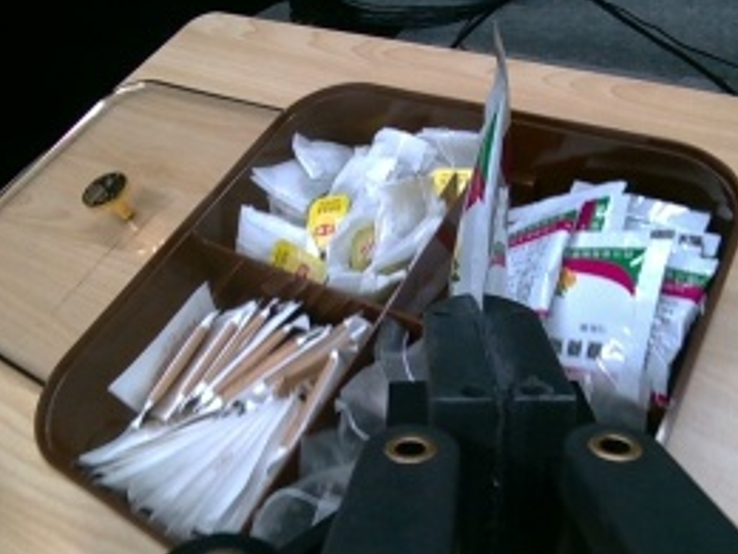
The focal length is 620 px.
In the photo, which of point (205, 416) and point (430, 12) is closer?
point (205, 416)

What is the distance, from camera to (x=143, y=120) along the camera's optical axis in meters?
0.520

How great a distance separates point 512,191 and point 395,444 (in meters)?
0.296

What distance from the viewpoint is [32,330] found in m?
0.410

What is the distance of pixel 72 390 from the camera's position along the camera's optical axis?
11.55 inches

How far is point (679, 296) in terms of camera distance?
0.814 feet

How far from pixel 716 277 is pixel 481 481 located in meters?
0.204

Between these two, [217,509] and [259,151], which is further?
[259,151]

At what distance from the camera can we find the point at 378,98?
365 millimetres

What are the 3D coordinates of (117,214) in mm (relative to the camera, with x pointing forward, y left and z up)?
(456, 176, 44)

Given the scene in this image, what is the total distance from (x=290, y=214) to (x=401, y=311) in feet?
0.364

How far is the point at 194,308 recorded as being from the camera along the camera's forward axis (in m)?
0.323

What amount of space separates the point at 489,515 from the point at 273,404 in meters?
0.193

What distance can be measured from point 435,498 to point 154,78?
56.3 centimetres

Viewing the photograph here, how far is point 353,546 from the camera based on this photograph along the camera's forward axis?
55 millimetres

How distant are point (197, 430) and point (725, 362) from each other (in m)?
0.238

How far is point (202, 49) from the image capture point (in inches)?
22.15

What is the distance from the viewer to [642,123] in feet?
1.223

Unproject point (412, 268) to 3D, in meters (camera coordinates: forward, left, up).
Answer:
(0.285, -0.021, 0.004)

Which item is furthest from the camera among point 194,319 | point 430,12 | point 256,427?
point 430,12

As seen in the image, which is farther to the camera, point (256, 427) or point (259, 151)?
point (259, 151)

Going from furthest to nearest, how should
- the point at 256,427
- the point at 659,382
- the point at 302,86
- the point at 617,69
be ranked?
1. the point at 617,69
2. the point at 302,86
3. the point at 256,427
4. the point at 659,382

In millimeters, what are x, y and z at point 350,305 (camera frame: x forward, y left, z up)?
(290, 8, -14)
